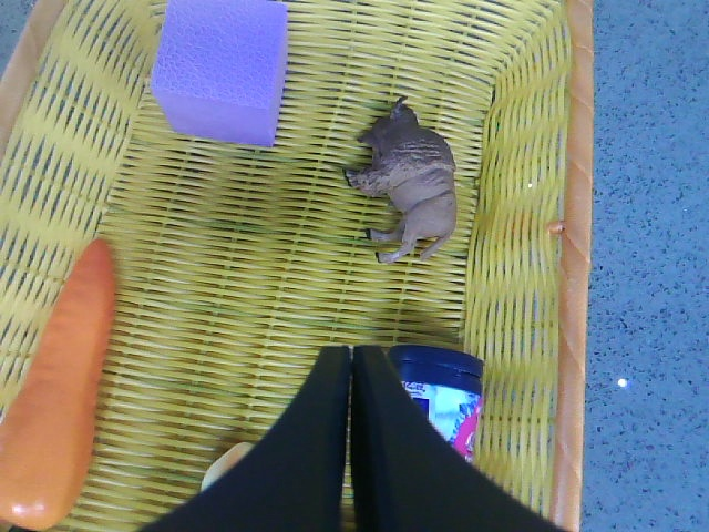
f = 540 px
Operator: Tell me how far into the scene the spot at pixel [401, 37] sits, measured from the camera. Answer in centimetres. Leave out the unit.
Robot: 34.0
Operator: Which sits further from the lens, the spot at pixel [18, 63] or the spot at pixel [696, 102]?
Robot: spot at pixel [696, 102]
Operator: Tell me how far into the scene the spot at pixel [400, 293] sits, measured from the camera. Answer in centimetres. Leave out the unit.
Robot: 31.1
